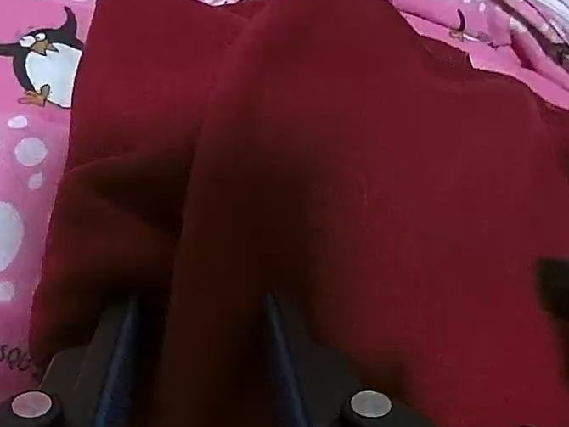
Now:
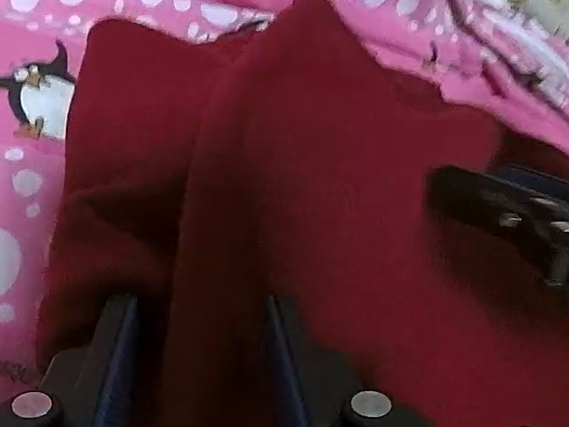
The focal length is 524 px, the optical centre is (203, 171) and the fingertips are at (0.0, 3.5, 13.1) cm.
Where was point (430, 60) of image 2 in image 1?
[457, 29]
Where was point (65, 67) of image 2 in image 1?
[74, 33]
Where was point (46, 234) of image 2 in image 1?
[48, 208]
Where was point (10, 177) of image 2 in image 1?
[12, 146]
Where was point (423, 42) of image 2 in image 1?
[450, 10]
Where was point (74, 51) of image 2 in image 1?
[83, 16]
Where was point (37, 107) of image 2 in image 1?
[43, 74]
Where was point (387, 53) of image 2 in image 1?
[413, 19]
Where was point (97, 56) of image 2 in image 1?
[105, 16]
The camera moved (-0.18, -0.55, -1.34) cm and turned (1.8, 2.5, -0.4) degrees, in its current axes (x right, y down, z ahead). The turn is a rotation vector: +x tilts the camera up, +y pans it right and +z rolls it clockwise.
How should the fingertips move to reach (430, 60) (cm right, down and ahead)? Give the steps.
In image 1: (457, 29)
Lens distortion: too large to triangulate
Estimated depth ≈ 29.4 cm
Right of the camera ≈ 13.8 cm
Down from the camera ≈ -6.8 cm
From the fingertips = (right, down, depth) − fingertips = (13.8, -6.8, 29.4) − (0.0, 3.5, 13.1) = (13.8, -10.3, 16.3) cm
Between the fingers? no
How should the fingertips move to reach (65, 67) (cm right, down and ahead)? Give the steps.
In image 1: (74, 33)
Lens distortion: too large to triangulate
Estimated depth ≈ 21.6 cm
Right of the camera ≈ -5.9 cm
Down from the camera ≈ -4.5 cm
From the fingertips = (right, down, depth) − fingertips = (-5.9, -4.5, 21.6) − (0.0, 3.5, 13.1) = (-5.9, -8.0, 8.5) cm
Between the fingers? no
